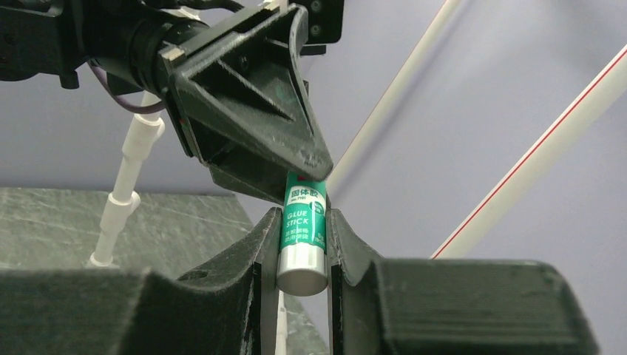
1. What's the depth to pixel (x=608, y=45) in cm?
47 centimetres
2. Is pixel (x=171, y=267) less than 200 centimetres from the camera? Reply YES or NO.
YES
3. Does pixel (x=420, y=211) lie beyond 100 centimetres of the camera? Reply YES or NO.
NO
4. Please report the distance between the lens and the green glue stick near (x=303, y=233). (in cm)
12 centimetres
5. i need the depth for pixel (x=265, y=154)
(in cm)
15 centimetres
6. Is pixel (x=454, y=58) at a shallower depth than pixel (x=362, y=264)? Reply YES or NO.
NO
